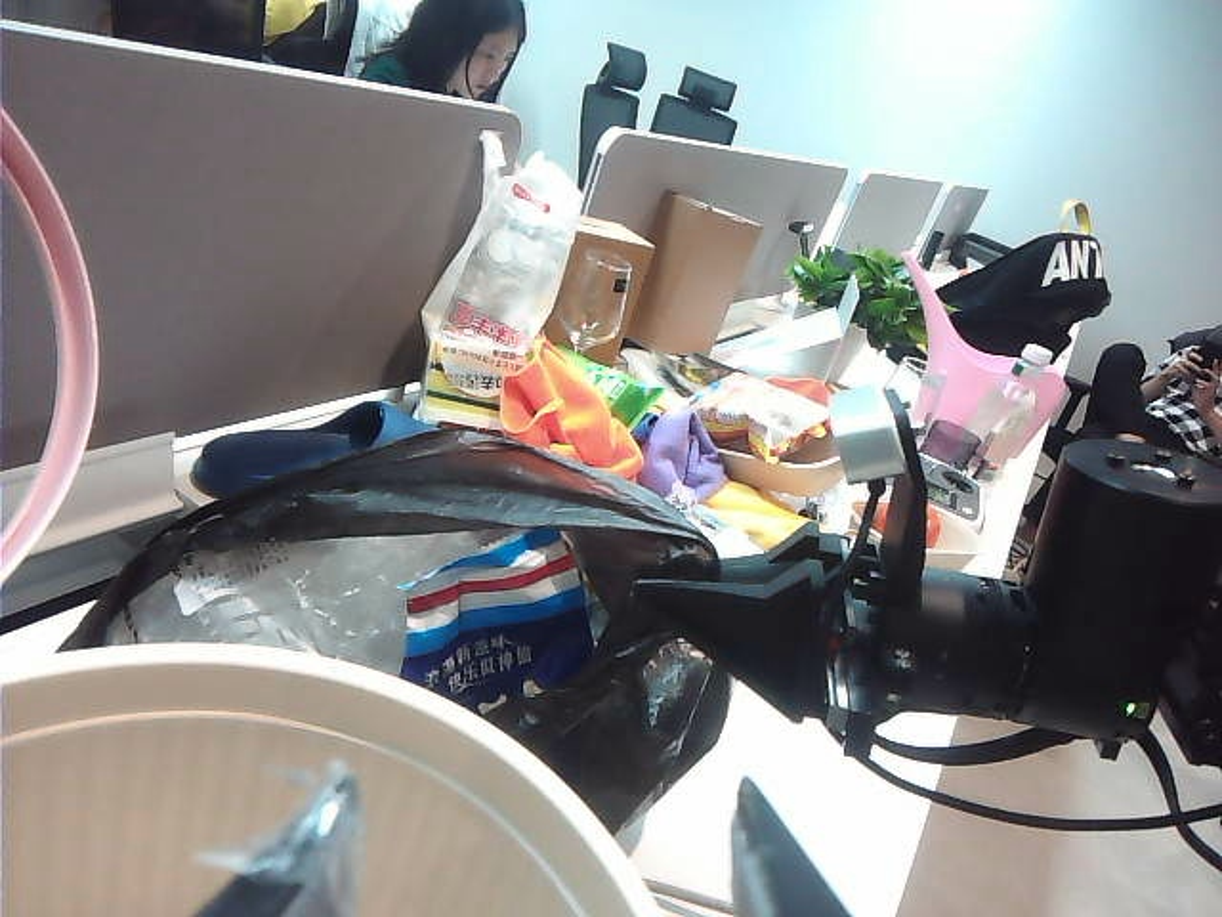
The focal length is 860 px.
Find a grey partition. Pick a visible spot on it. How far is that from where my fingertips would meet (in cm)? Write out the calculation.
Where the fingertips would meet: at (542, 808), depth ≈ 9.5 cm
Grey partition: at (249, 249), depth ≈ 73.7 cm
Forward = object depth - fingertip depth = 73.7 - 9.5 = 64.2 cm
Right of the fingertips ≈ -31.1 cm
Down from the fingertips ≈ -21.7 cm
Straight-line distance = √(forward² + right² + down²) = √(64.2² + (-31.1)² + (-21.7)²) = 74.6 cm
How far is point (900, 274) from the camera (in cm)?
157.2
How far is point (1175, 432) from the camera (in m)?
3.04
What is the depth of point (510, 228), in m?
0.94
